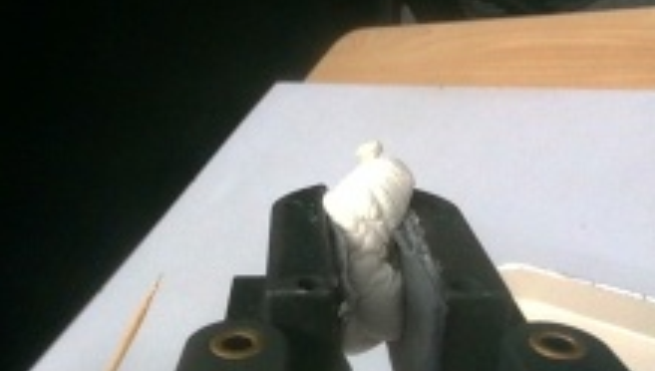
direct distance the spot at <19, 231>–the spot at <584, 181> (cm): 86.1
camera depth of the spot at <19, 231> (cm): 95.6
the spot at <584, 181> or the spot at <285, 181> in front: spot at <584, 181>
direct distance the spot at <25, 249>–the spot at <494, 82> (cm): 78.1
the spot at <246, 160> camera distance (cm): 55.0
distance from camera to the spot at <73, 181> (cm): 99.4
